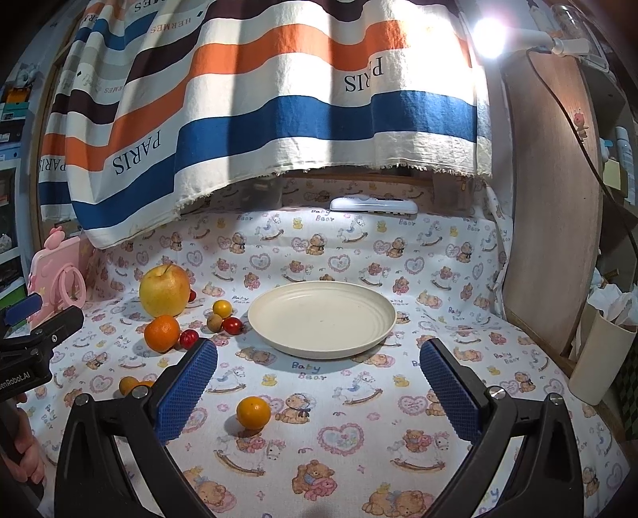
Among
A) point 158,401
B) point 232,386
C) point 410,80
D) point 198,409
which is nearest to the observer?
point 158,401

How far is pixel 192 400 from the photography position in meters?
0.075

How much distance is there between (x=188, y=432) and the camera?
14.8 centimetres

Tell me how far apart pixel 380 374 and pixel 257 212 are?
12.18 inches

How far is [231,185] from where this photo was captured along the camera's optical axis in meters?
0.494

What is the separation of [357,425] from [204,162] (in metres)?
0.354

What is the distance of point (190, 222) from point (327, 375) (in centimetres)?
34.7

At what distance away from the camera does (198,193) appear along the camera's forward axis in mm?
294

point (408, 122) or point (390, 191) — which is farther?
point (390, 191)

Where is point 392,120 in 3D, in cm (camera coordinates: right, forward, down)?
(10.3, 28.8, -20.8)

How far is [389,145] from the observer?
1.002ft

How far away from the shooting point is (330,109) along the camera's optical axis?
0.345 metres

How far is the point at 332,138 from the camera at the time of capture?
14.54 inches

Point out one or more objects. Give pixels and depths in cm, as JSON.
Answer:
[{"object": "empty plate", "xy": [321, 318], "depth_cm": 33.4}, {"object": "teddy-bear cloth", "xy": [342, 434], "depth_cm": 16.2}]

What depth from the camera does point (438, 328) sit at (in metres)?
0.333

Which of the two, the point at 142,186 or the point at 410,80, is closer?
the point at 410,80

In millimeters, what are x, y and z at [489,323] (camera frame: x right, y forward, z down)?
(303, 352, 98)

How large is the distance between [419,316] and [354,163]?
28.0 centimetres
